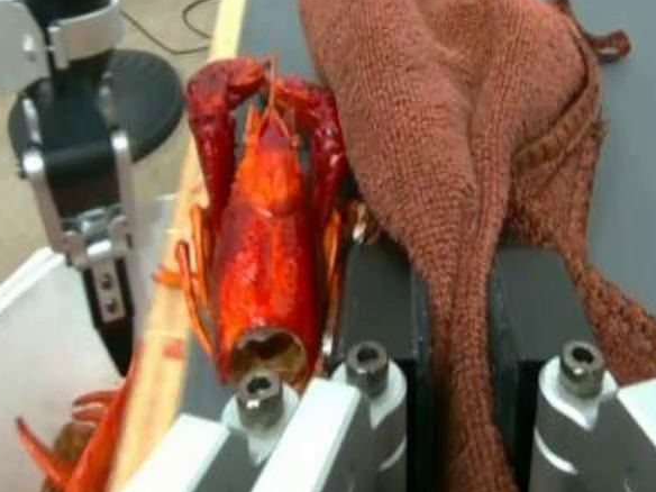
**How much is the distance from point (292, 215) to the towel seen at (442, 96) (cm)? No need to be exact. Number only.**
4

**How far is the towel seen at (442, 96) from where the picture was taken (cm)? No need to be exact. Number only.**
12

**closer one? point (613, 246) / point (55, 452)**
point (613, 246)

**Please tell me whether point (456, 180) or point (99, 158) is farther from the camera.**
point (99, 158)

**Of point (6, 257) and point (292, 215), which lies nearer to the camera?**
point (292, 215)

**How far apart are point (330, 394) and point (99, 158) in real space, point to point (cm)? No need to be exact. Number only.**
23

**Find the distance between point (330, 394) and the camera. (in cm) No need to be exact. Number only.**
8

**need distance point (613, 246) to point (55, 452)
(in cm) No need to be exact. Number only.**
28

